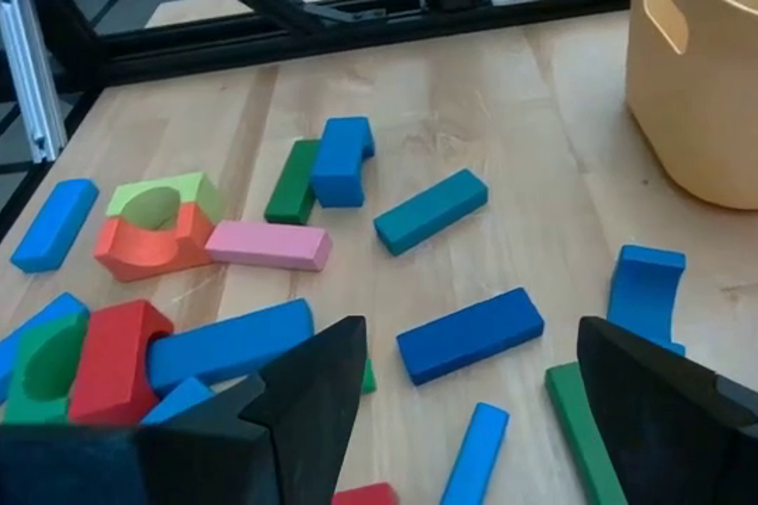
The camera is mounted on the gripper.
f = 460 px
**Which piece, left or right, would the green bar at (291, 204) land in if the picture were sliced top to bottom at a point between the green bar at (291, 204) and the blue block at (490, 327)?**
left

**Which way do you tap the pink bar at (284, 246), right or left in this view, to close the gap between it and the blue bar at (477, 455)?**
right

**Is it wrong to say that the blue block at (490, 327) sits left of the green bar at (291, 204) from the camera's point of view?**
yes

